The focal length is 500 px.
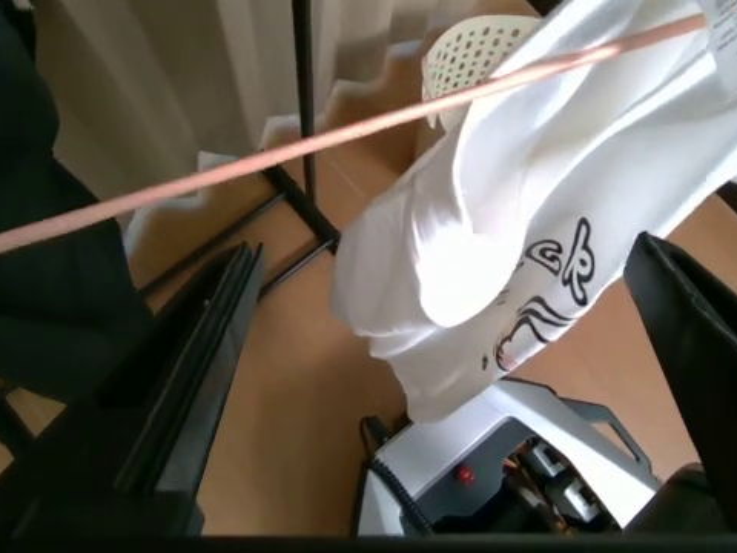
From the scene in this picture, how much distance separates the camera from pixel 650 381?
1.151m

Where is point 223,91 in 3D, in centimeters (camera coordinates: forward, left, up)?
(101.4, 28.6, 36.9)

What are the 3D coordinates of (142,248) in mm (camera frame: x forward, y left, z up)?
(1179, 514, 65)

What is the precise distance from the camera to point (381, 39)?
1.175m

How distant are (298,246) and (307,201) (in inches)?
4.36

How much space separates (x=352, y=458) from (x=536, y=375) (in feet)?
1.521

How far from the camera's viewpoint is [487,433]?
0.870 m

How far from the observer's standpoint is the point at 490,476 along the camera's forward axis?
2.835ft

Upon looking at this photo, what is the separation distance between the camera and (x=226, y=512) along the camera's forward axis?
1040mm

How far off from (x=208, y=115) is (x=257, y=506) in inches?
32.36

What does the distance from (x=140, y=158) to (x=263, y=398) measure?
55.8 cm

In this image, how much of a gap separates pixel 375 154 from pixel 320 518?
0.875 metres

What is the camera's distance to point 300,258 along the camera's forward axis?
1195 mm

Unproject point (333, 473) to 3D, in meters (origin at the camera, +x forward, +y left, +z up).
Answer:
(1.066, 0.071, -0.420)

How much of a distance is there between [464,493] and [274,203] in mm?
779

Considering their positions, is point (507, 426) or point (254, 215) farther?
point (254, 215)

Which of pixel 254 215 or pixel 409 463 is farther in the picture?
pixel 254 215

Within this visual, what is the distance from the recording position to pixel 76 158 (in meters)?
0.926

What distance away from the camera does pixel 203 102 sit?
103.3 cm

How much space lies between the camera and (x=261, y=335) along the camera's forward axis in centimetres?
116.2
